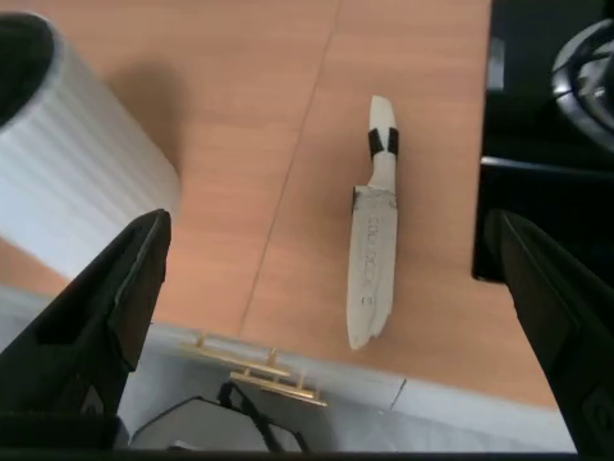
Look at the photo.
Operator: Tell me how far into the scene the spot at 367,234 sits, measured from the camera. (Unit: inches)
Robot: 16.2 in
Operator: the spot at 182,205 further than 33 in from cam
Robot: nope
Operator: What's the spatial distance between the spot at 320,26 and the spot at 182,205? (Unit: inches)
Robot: 12.7 in
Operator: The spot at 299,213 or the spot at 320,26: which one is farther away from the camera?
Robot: the spot at 320,26
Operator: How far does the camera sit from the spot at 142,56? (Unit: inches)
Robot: 24.0 in
